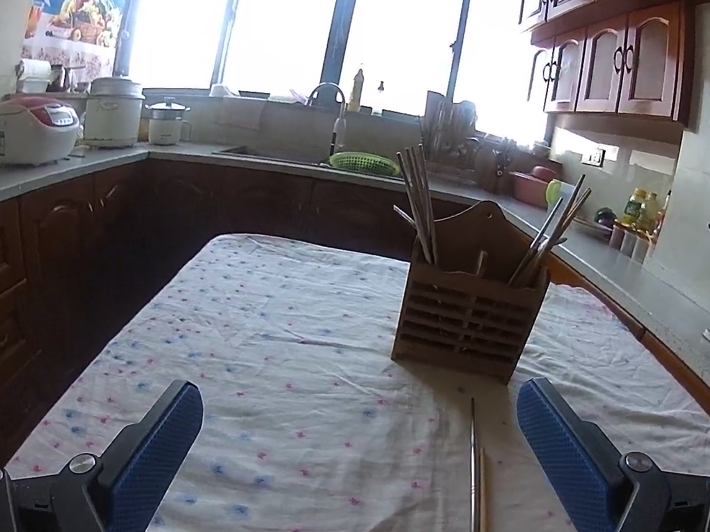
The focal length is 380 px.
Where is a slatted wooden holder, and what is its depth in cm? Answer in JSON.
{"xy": [469, 310], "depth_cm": 38.1}
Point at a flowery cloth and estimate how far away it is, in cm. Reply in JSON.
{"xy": [292, 344], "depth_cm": 40.4}
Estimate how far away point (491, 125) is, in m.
1.97
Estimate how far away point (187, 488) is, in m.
0.21
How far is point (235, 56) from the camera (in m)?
1.84
